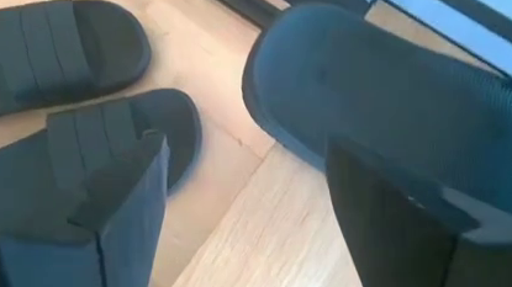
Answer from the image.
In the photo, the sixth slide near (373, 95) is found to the right of the gripper.
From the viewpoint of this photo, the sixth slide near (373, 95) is eight inches away.
